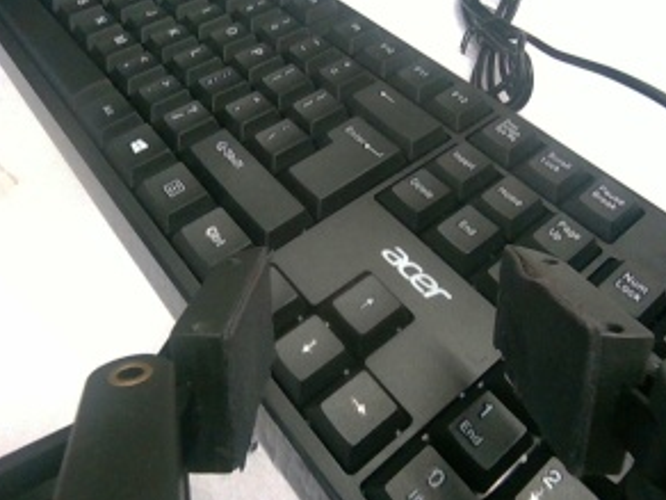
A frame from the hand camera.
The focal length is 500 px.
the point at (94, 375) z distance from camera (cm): 6.7
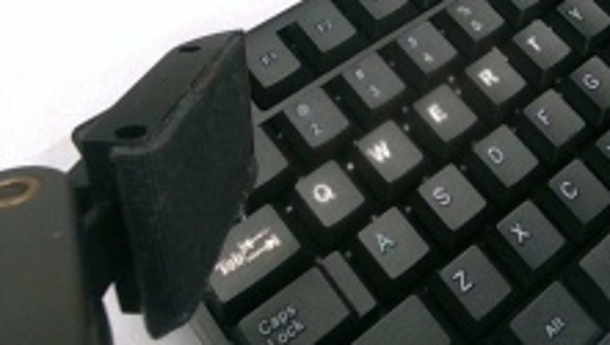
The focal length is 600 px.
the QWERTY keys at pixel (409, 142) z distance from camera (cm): 15.2
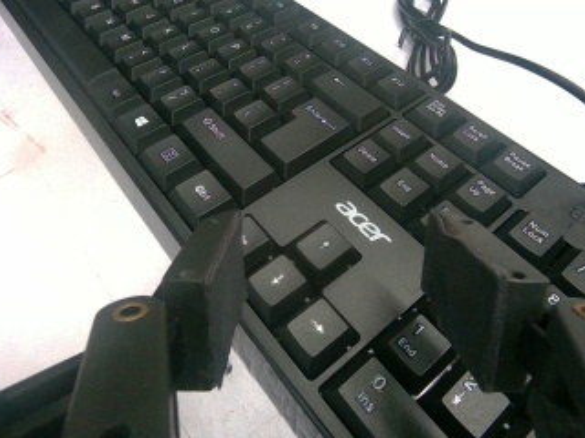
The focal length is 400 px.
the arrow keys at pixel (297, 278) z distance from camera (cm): 12.2
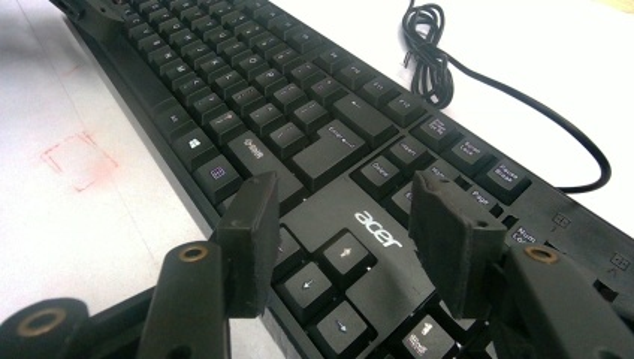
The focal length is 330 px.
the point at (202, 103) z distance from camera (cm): 17.8
